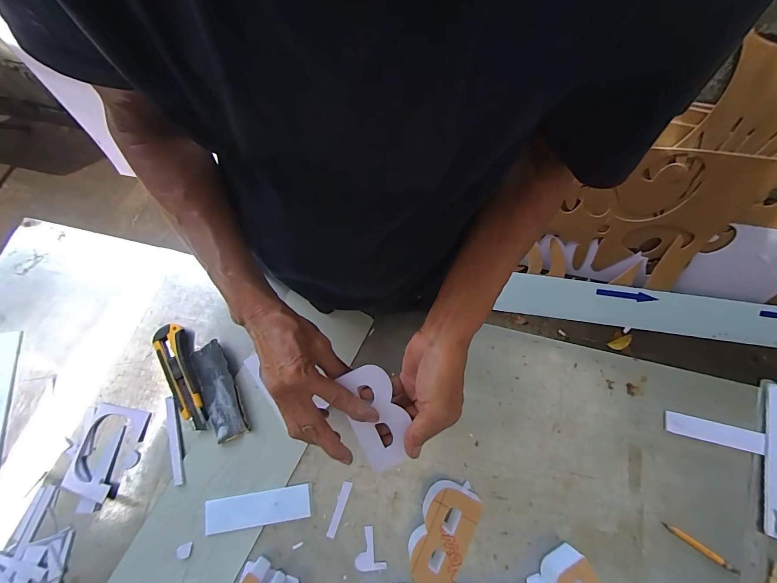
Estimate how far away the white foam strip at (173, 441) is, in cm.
46.9
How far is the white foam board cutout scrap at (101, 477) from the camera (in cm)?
46.0
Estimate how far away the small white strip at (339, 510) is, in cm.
45.0
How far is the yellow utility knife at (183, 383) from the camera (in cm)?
48.6
